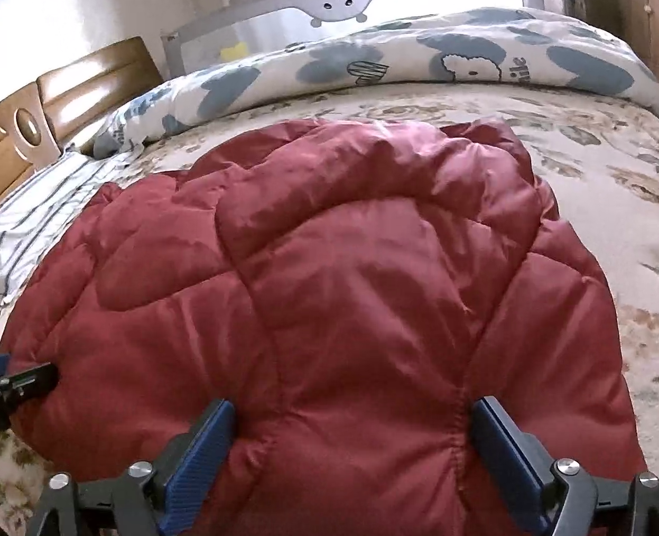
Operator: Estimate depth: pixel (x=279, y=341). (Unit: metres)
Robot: about 0.107 m
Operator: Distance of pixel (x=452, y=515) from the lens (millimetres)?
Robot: about 68 mm
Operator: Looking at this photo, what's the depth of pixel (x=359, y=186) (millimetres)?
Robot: about 157 mm
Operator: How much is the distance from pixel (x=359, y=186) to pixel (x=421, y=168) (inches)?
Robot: about 1.4 in
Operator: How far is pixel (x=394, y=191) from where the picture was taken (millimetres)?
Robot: about 155 mm
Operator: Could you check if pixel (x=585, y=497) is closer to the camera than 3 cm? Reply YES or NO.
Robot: NO
